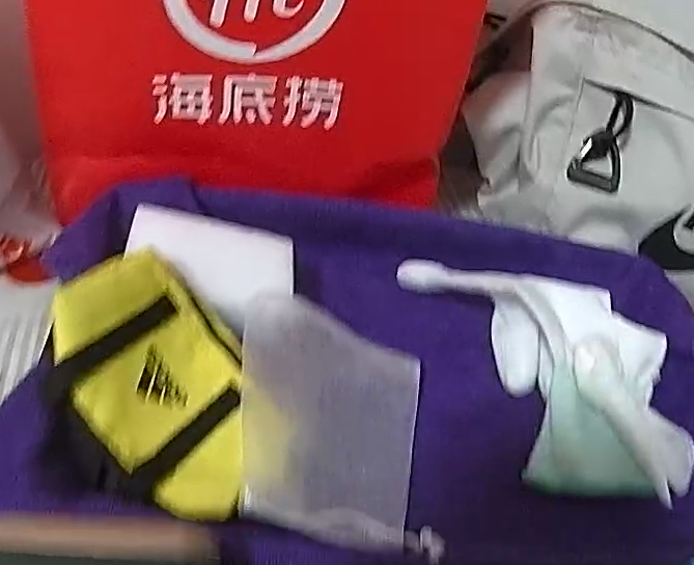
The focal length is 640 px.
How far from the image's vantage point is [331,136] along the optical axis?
33.8 centimetres

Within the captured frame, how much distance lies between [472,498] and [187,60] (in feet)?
0.817

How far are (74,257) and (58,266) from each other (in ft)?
0.035

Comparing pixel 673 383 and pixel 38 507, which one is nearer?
pixel 38 507

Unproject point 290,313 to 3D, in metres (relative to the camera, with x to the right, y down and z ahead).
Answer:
(-0.024, 0.013, 0.279)

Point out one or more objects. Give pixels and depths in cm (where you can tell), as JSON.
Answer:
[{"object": "crumpled white tissue", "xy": [580, 356], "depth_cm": 28.1}, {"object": "sheer mesh bag", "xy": [330, 421]}, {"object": "grey Nike bag", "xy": [686, 149], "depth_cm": 35.1}, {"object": "purple towel", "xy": [490, 532]}, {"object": "yellow pouch", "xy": [148, 388], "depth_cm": 23.5}, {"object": "white sponge block", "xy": [207, 244], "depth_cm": 29.1}]

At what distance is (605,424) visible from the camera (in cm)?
27.6

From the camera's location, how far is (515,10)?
43.3 cm

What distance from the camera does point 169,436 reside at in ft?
0.759

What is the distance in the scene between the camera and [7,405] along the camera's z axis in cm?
22.2

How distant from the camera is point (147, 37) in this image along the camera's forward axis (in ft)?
0.949

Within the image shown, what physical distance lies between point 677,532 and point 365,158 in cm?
25.2

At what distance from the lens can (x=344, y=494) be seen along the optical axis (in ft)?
0.800

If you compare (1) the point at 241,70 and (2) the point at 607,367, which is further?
(1) the point at 241,70

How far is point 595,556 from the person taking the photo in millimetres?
215

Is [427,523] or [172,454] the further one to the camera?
[427,523]

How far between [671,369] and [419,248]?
15.9cm

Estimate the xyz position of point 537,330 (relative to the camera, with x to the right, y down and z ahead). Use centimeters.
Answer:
(9.6, 2.2, 31.2)
